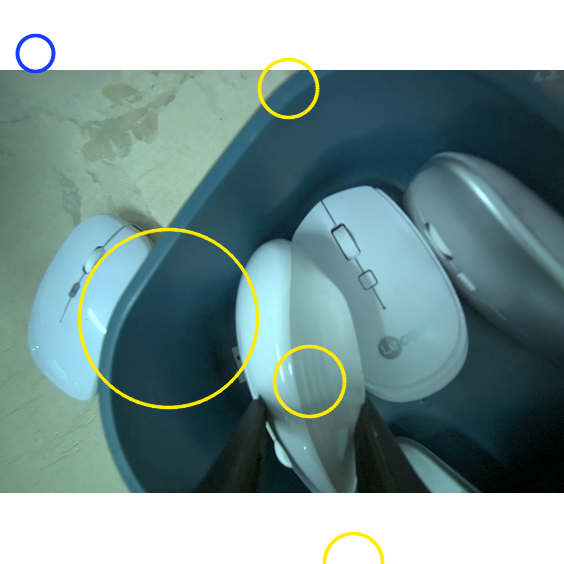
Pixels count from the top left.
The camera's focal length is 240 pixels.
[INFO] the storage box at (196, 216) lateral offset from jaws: Left 3.9cm.
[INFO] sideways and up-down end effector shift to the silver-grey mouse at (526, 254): Right 6.8cm, up 6.1cm.
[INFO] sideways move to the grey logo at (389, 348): Right 3.4cm.
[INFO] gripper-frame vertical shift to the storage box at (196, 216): Up 7.0cm.
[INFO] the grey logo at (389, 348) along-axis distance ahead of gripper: 1.9cm.
